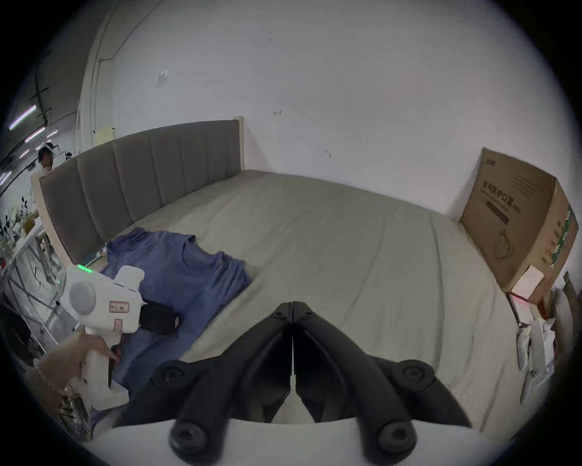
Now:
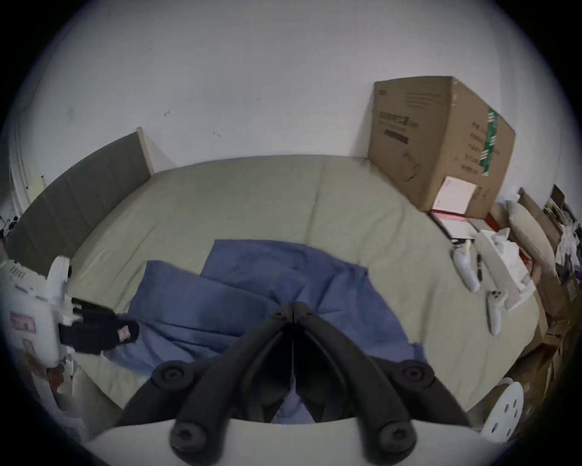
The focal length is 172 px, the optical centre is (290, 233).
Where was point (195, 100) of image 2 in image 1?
[313, 110]
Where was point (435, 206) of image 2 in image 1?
[513, 289]
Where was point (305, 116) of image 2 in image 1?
[419, 164]
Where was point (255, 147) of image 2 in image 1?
[364, 180]
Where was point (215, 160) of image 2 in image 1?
[318, 179]
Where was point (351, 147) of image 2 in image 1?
[449, 206]
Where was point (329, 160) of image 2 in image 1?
[432, 216]
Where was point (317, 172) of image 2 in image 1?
[429, 229]
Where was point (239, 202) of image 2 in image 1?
[371, 244]
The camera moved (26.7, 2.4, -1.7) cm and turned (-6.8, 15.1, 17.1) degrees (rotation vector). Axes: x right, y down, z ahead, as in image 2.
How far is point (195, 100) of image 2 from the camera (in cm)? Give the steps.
In image 1: (313, 110)
Lens distortion: too large to triangulate
Depth ≈ 70.9 cm
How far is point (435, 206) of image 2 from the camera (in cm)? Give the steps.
In image 1: (513, 289)
Lens distortion: too large to triangulate
Depth ≈ 48.1 cm
